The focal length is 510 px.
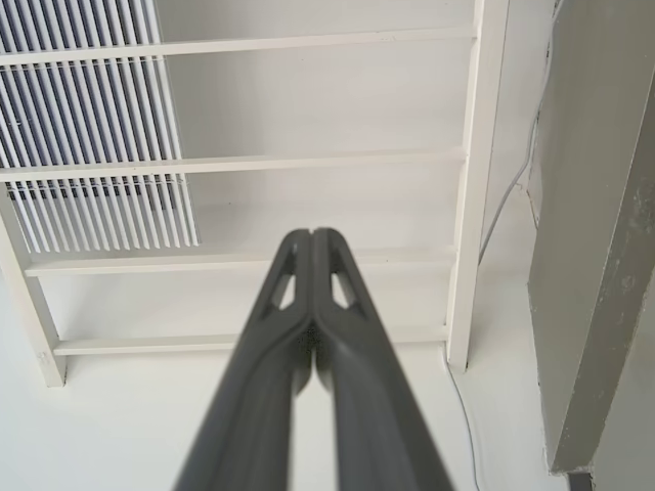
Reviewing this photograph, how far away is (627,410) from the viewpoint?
865mm

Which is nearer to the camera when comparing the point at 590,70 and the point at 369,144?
the point at 590,70

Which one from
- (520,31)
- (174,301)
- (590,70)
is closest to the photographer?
(590,70)

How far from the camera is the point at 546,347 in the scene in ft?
3.286

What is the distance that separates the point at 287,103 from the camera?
101.1 centimetres

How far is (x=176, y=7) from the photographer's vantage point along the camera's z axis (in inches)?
35.72

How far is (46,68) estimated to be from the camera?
76.8 cm

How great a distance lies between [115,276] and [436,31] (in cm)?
81.1

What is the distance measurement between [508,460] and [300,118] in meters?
0.786

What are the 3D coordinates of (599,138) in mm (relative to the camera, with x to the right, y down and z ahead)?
(409, -162, 754)

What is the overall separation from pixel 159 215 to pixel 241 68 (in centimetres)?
33.6

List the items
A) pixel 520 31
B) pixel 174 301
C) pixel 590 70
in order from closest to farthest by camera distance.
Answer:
pixel 590 70
pixel 520 31
pixel 174 301

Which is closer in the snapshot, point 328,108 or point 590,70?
point 590,70

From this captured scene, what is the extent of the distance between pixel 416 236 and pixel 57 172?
744mm

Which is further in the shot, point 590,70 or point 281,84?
point 281,84

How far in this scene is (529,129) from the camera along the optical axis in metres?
0.993

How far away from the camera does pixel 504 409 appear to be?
102.8cm

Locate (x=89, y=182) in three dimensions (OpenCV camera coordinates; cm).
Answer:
(-43.8, -11.7, 89.9)

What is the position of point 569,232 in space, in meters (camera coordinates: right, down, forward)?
(0.414, -0.024, 0.871)

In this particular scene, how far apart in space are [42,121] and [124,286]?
397 mm

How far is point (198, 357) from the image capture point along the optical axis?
3.446 feet

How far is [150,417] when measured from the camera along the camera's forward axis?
101.9 centimetres

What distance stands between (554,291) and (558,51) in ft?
1.403
